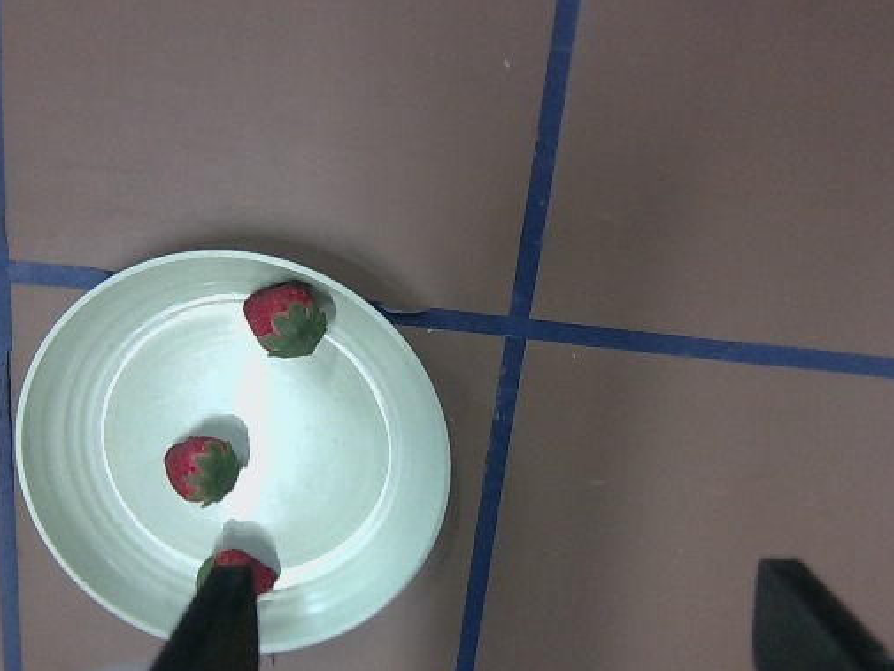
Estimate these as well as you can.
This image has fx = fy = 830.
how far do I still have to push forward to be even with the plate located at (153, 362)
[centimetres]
22.1 centimetres

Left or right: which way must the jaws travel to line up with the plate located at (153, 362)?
left

